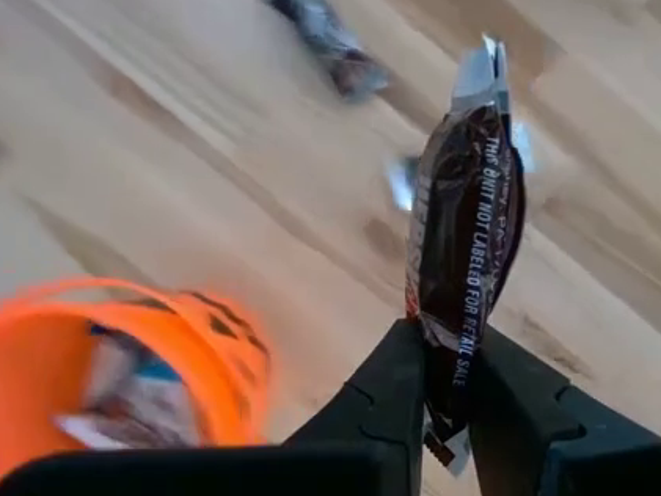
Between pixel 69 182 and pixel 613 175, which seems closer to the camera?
pixel 613 175

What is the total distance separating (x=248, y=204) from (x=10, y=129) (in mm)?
161

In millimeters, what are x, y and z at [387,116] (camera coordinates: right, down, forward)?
(35, -78, 303)

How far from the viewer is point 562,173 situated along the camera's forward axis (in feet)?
0.937

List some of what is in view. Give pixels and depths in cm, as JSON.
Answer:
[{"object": "orange basket", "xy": [63, 371], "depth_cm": 30.2}, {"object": "dark brown candy bar", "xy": [463, 240], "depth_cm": 8.2}]

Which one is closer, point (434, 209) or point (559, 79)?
point (434, 209)

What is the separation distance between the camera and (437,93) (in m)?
0.295

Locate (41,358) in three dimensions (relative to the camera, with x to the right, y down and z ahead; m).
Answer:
(-0.149, 0.058, 0.286)

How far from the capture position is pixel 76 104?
342 millimetres

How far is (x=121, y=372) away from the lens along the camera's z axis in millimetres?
300

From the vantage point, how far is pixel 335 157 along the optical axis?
0.312 m

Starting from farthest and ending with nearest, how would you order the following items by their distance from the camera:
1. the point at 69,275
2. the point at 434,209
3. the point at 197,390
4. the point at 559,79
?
1. the point at 69,275
2. the point at 559,79
3. the point at 197,390
4. the point at 434,209

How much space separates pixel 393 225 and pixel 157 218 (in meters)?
0.150

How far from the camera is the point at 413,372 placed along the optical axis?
3.04 inches

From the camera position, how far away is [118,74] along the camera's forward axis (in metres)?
0.333

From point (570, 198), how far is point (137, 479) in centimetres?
29.8

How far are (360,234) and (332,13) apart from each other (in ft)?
0.424

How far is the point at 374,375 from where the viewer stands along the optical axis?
0.077 m
